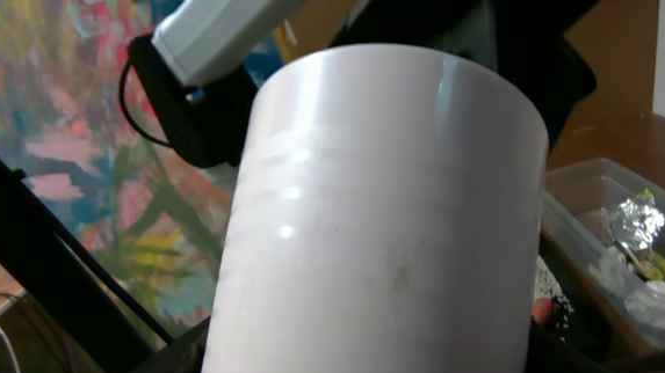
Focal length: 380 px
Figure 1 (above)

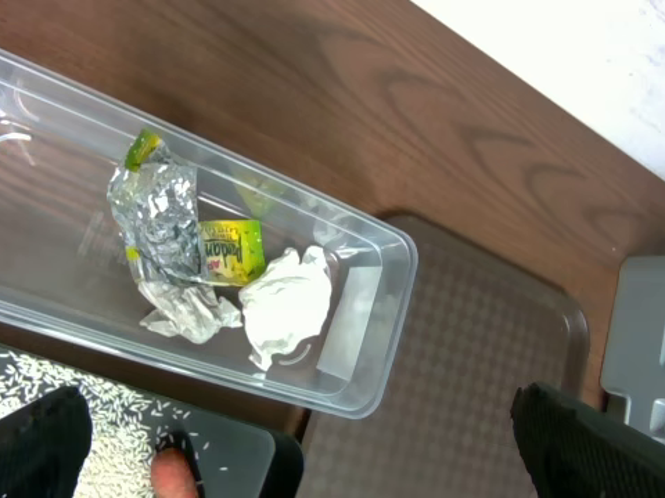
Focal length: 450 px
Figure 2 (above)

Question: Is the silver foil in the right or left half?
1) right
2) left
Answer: 2

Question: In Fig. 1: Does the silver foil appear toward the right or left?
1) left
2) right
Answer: 2

